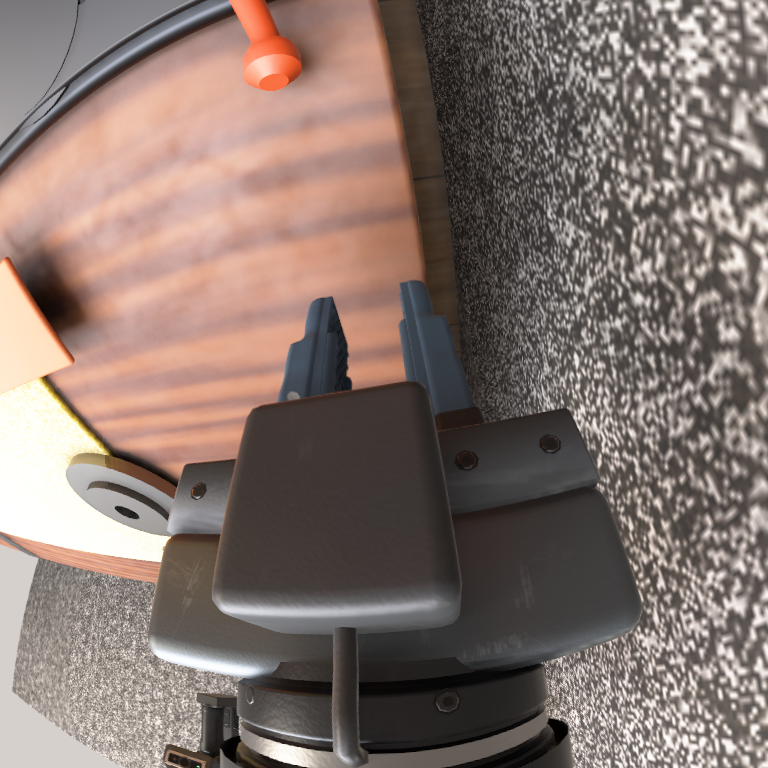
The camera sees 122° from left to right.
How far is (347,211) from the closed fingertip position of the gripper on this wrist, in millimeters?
66

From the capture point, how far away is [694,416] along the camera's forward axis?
6.34 inches

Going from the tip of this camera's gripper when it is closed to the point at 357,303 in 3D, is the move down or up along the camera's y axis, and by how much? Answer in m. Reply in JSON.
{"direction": "up", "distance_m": 0.019}

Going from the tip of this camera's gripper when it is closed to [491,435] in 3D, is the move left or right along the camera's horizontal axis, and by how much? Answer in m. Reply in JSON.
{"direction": "right", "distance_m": 0.027}

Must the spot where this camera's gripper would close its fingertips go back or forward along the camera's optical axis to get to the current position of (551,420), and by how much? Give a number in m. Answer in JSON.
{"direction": "back", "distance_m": 0.084}

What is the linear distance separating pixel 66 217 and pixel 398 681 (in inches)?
10.81

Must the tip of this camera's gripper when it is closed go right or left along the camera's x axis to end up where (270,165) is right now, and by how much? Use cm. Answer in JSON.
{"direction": "left", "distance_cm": 5.2}

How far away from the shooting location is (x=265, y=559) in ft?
0.128

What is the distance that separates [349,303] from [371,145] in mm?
96

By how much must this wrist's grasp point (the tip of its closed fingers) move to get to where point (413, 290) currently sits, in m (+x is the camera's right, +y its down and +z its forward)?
(0.017, -0.006, -0.019)

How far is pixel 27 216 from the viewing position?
13.7cm

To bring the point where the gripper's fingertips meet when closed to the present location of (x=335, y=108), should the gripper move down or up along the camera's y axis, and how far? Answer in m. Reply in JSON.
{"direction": "up", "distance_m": 0.102}

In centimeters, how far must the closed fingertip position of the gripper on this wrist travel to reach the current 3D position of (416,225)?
6.8

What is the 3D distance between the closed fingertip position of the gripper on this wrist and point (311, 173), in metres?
0.083

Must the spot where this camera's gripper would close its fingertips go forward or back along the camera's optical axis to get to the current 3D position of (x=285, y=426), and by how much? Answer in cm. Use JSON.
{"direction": "back", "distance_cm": 10.1}

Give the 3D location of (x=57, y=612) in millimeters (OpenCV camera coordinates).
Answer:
(-2085, 1459, 1272)

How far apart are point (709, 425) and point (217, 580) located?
0.236 metres

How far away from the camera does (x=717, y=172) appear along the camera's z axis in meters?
0.099

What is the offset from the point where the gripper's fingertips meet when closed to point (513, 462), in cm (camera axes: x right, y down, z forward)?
(3.1, 4.5, -8.9)

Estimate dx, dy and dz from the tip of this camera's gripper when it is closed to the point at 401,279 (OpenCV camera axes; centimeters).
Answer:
(1.6, -3.2, 5.1)
